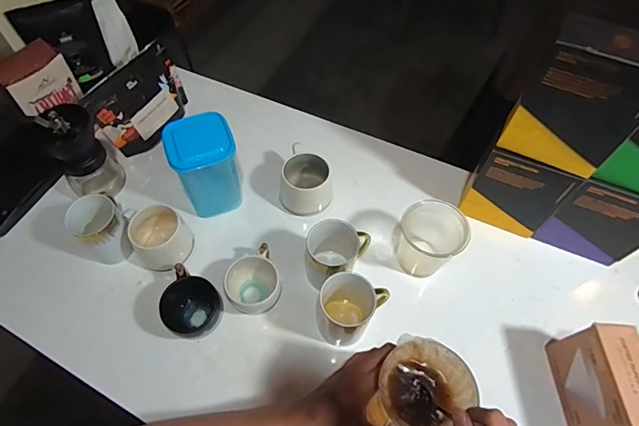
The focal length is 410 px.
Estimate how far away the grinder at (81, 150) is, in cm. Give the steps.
Edges: (52, 107), (113, 197)
Real size ~ 18.0 cm
Apparent size = sqrt((113 - 52)**2 + (197 - 107)**2) = 109 px
Distance from the camera = focal length * real size / apparent size = 410 * 18.0 / 109 = 67.7 cm
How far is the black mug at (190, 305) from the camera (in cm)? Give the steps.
Edges: (203, 278), (176, 335)
Real size ~ 9.1 cm
Apparent size = sqrt((203 - 176)**2 + (335 - 278)**2) = 63 px
Distance from the camera = focal length * real size / apparent size = 410 * 9.1 / 63 = 59.2 cm
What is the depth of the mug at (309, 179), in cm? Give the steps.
Edges: (298, 143), (298, 216)
Real size ~ 12.4 cm
Apparent size = 216 - 143 = 73 px
Distance from the camera = focal length * real size / apparent size = 410 * 12.4 / 73 = 69.6 cm
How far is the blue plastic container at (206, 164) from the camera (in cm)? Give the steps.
Edges: (191, 115), (219, 215)
Real size ~ 16.5 cm
Apparent size = sqrt((219 - 191)**2 + (215 - 115)**2) = 104 px
Distance from the camera = focal length * real size / apparent size = 410 * 16.5 / 104 = 65.0 cm
